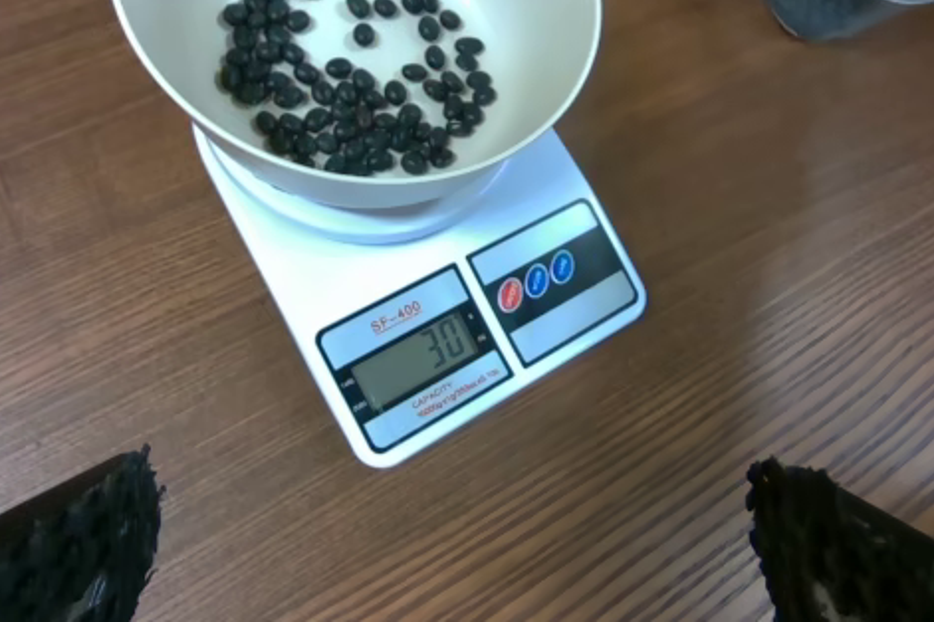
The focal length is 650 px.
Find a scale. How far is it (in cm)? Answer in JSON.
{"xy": [445, 294], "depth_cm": 27.7}
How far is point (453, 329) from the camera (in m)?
0.275
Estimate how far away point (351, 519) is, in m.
0.263
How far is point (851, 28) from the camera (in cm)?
37.5
